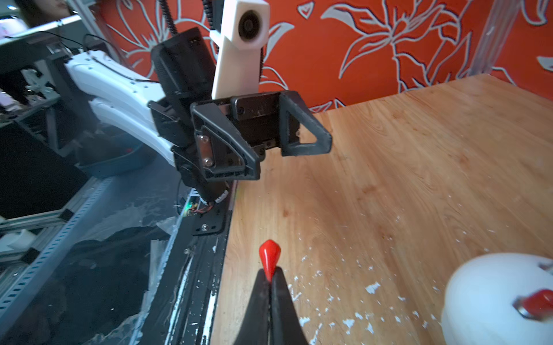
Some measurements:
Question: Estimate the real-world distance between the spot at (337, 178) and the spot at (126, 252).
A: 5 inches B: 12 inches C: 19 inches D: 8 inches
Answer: C

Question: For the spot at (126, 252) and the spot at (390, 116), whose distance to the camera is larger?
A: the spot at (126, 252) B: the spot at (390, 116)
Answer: B

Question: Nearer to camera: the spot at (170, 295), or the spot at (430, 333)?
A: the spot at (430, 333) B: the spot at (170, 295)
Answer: A

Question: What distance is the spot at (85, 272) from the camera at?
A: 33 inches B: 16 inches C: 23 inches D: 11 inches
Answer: B

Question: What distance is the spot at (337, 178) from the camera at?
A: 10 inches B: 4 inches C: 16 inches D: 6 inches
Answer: C

